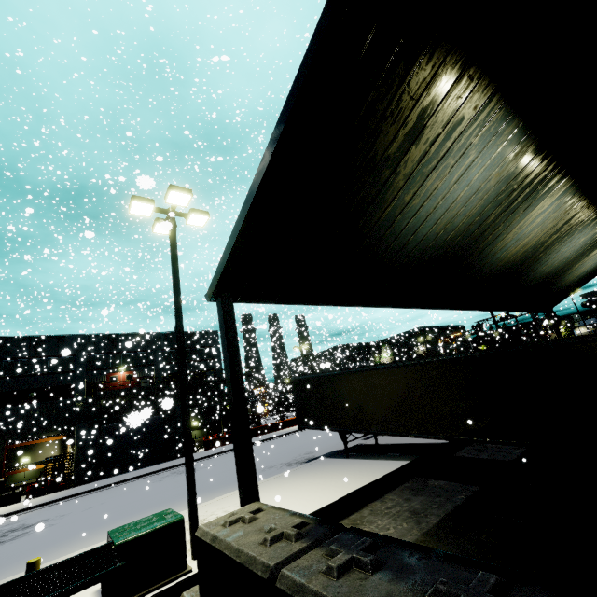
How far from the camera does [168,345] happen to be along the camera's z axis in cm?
3981

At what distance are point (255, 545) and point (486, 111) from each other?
7488 millimetres

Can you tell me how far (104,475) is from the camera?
82.6 ft

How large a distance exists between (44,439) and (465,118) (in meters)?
39.1

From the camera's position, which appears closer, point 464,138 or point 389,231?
point 464,138

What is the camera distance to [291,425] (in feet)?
121

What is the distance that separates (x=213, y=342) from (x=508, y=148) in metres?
41.8

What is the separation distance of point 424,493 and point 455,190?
917 cm

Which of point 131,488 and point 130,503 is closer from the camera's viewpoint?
point 130,503

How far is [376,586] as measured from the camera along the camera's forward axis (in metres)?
2.04

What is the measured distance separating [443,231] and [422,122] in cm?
346

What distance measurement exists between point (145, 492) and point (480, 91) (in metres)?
22.8

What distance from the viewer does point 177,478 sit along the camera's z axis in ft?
64.0

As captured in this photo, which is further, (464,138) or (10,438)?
(10,438)

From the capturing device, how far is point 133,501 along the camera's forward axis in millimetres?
15703

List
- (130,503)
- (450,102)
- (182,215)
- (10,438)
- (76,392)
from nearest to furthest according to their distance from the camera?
(450,102) < (182,215) < (130,503) < (10,438) < (76,392)

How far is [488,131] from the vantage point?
19.1ft

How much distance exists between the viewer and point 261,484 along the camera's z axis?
12516 mm

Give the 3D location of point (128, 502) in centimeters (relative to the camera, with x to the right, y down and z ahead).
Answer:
(-899, 1076, 1576)

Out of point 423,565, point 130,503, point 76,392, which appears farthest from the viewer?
point 76,392

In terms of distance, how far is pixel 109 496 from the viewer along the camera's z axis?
1836 cm

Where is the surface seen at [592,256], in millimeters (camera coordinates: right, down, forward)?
(14989, -2162, 15203)

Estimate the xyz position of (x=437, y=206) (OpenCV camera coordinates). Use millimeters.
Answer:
(3237, -2133, 6930)
